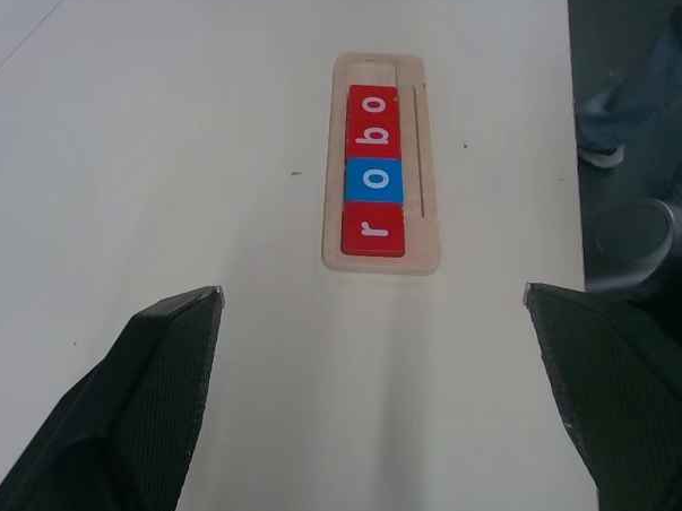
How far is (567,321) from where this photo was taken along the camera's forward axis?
86 mm

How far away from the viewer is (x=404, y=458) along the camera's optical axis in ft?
0.635

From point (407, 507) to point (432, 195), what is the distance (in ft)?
0.547

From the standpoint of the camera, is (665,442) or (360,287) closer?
(665,442)

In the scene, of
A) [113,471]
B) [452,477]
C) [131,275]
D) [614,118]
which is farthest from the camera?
[614,118]

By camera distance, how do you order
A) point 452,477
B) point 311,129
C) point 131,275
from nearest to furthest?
point 452,477
point 131,275
point 311,129

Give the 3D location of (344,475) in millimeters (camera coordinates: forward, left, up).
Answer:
(189, -2, -95)

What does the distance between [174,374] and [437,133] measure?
0.261 m

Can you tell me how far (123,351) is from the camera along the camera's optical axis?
0.069 m

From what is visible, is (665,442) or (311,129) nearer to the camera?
(665,442)

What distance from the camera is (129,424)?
0.200ft

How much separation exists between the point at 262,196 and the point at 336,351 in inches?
4.21

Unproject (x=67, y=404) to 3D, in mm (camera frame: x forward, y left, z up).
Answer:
(61, 39, -21)

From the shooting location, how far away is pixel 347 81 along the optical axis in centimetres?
31.7

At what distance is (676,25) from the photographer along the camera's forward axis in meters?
0.901

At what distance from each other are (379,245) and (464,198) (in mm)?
70

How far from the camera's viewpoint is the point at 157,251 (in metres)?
0.245

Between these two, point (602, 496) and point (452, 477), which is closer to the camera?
point (602, 496)

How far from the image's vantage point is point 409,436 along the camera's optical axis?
198mm

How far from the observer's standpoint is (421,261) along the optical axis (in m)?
0.242

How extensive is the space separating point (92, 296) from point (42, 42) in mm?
244

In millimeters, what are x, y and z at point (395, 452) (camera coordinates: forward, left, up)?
(195, -24, -87)

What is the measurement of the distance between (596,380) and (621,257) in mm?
424
